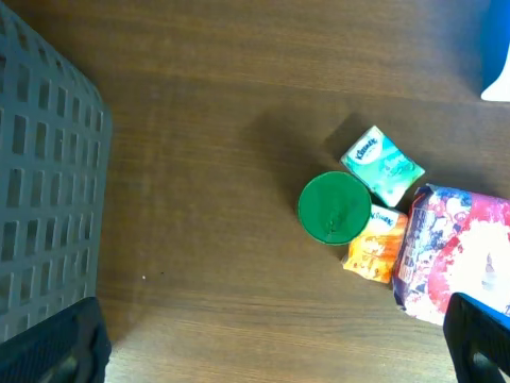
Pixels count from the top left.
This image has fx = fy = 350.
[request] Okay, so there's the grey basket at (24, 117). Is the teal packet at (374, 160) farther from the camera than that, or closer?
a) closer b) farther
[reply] b
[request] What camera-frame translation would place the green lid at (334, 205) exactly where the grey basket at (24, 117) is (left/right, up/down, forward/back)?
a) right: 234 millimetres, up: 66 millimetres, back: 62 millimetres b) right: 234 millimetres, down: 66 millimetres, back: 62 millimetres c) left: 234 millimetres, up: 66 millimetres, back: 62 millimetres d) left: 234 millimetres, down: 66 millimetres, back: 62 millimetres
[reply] c
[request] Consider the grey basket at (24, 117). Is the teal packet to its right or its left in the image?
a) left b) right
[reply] b
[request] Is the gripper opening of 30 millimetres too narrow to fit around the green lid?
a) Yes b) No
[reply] a
